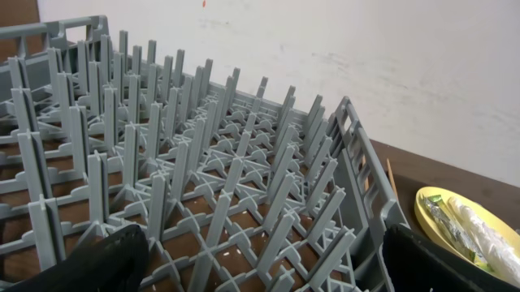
What's the horizontal offset of the grey dish rack at pixel (203,186) from the tool tip in this view?
6.9 centimetres to the left

Tell me the along-axis distance from the gripper's tips to the grey dish rack at pixel (203,186).
Approximately 18.8 centimetres

